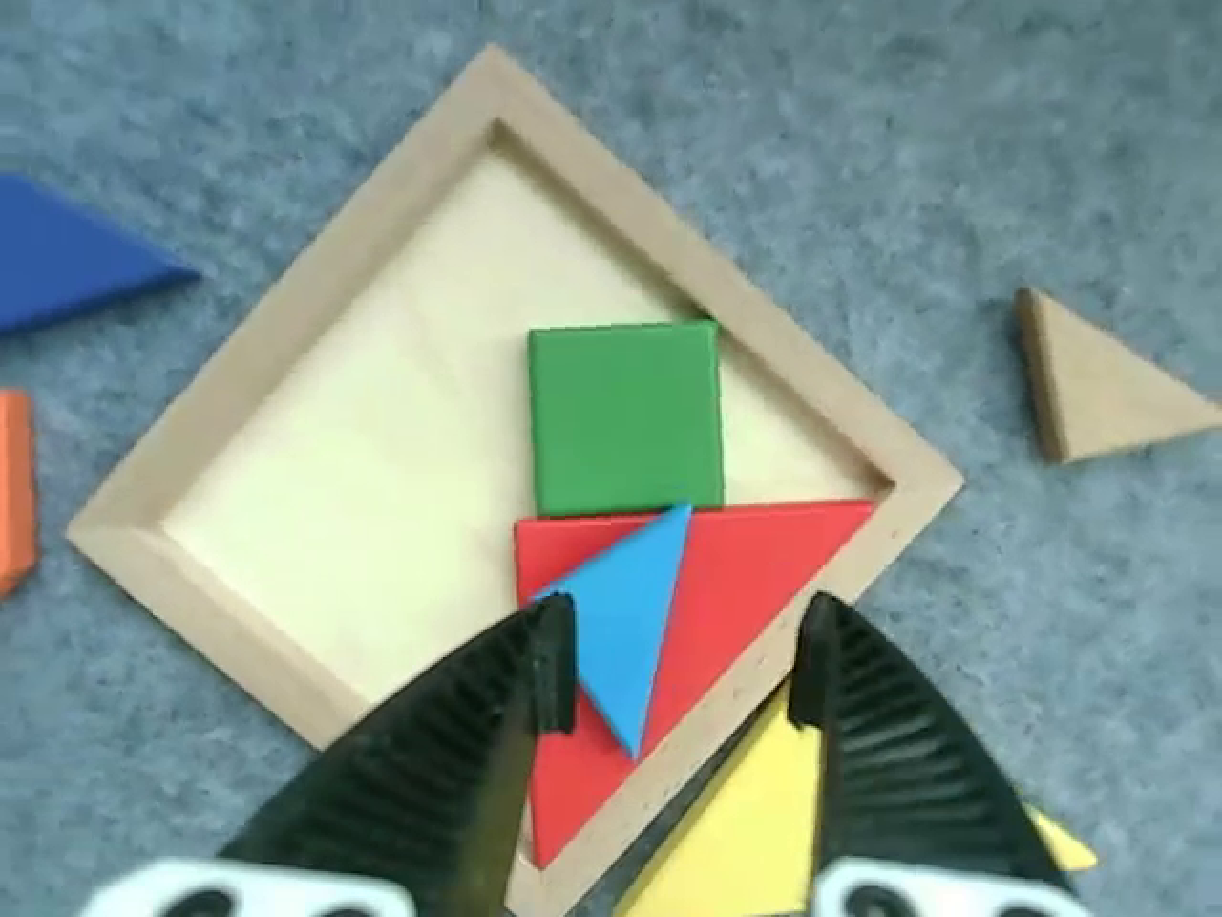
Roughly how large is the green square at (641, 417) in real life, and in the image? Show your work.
Actual size ≈ 3.5 cm
Edges: (531, 423), (718, 414)
Size in pixels = √((718 − 531)² + (423 − 414)²) = 187 px
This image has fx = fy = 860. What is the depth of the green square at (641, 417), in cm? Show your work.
Depth = focal length × actual size / size in pixels = 860 × 3.5 / 187 = 16.1 cm
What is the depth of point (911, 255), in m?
0.168
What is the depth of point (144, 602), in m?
0.164
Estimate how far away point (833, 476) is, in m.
0.168
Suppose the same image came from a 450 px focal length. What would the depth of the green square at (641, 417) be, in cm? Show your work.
Depth = focal length × actual size / size in pixels = 450 × 3.5 / 187 = 8.4 cm
